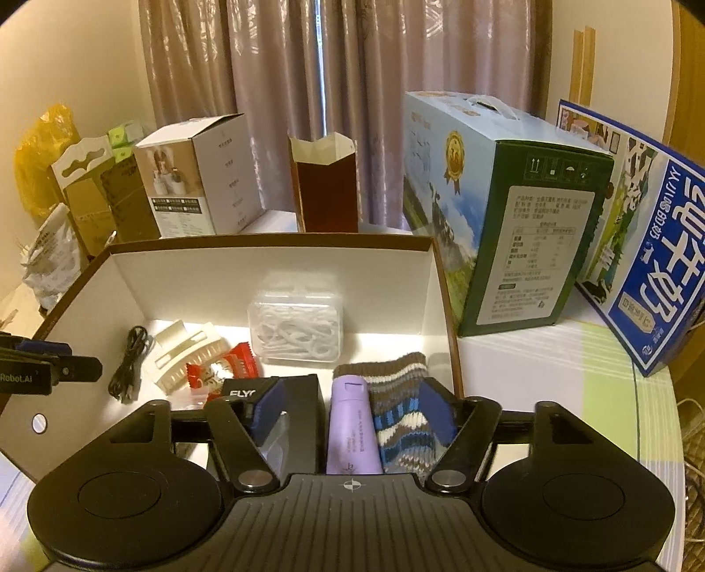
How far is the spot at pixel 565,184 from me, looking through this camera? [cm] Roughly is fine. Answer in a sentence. From where the picture was taken, the spot at pixel 565,184 is about 21 cm away.
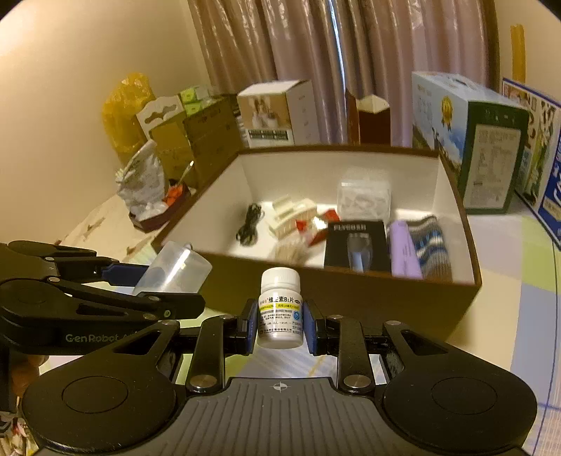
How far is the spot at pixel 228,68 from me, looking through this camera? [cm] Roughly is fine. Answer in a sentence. From where the picture was taken, the spot at pixel 228,68 is about 155 cm away.
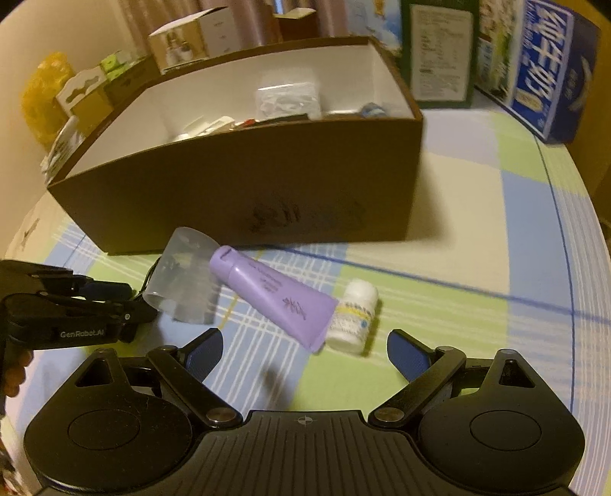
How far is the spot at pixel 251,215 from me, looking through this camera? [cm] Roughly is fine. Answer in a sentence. From where the picture was taken, the spot at pixel 251,215 is about 22 cm away.
